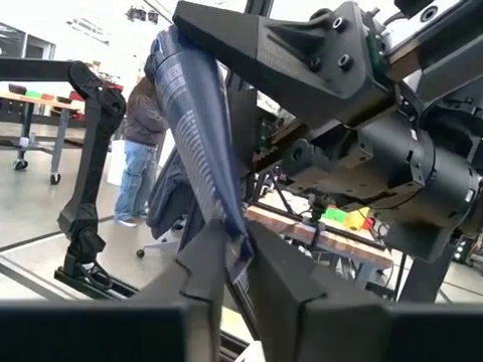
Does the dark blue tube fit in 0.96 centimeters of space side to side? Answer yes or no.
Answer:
no
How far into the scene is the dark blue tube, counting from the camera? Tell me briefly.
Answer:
Estimated at 13.3 centimeters.
